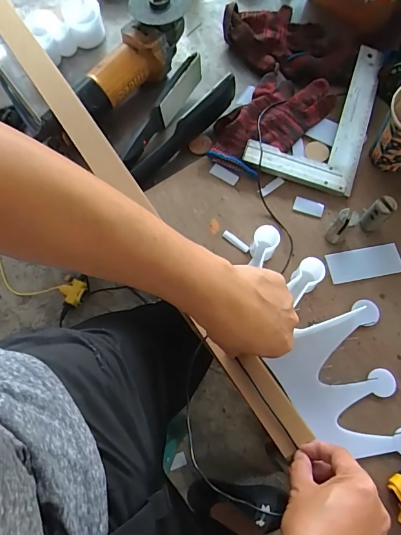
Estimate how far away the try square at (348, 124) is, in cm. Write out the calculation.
Endpoints: (362, 45), (320, 190)
Physical span ~ 21.7 cm
Apparent span = sqrt((362 - 320)**2 + (190 - 45)**2) = 151 px
Focal length ~ 380 px
Depth = focal length * physical span / apparent span = 380 * 21.7 / 151 = 54.6 cm
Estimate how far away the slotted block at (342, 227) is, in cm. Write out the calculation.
Endpoints: (353, 210), (331, 244)
Physical span ~ 5.0 cm
Apparent span = sqrt((353 - 331)**2 + (244 - 210)**2) = 40 px
Depth = focal length * physical span / apparent span = 380 * 5.0 / 40 = 47.5 cm
